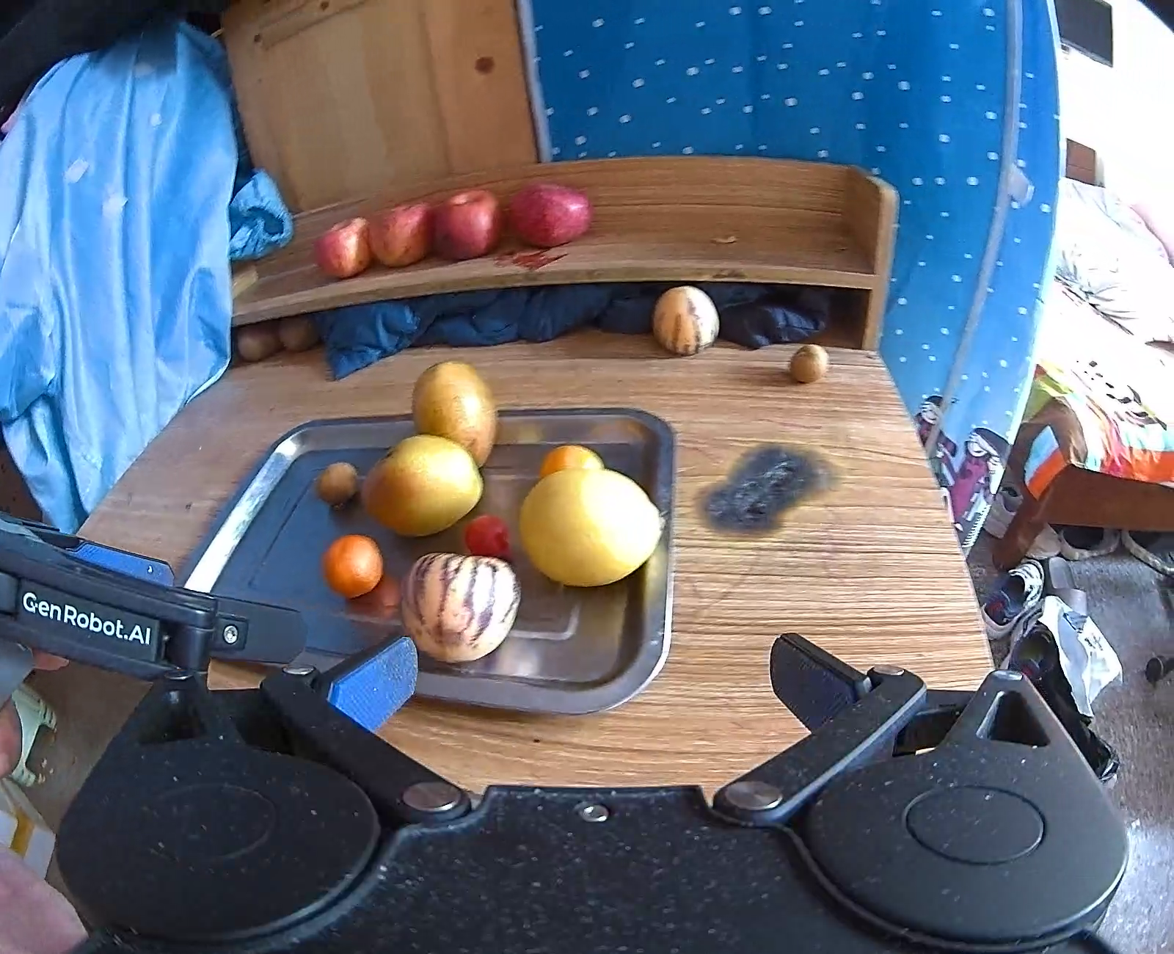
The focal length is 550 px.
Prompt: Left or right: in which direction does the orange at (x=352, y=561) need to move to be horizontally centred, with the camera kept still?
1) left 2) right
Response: 2

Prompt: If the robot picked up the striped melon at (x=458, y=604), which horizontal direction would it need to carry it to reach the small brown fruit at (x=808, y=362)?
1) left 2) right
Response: 2

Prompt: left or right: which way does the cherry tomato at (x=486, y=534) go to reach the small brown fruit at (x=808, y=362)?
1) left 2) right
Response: 2

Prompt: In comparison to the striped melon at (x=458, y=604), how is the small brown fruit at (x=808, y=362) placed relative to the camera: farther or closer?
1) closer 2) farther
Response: 2

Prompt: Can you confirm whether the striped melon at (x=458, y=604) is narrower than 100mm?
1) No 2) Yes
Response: 2

